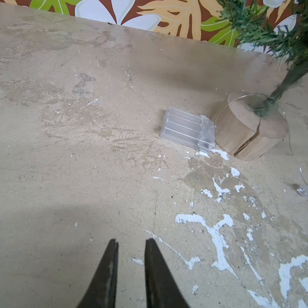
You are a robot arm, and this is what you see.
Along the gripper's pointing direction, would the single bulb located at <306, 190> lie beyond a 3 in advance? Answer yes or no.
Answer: yes
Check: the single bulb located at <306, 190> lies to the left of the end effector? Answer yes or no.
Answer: no
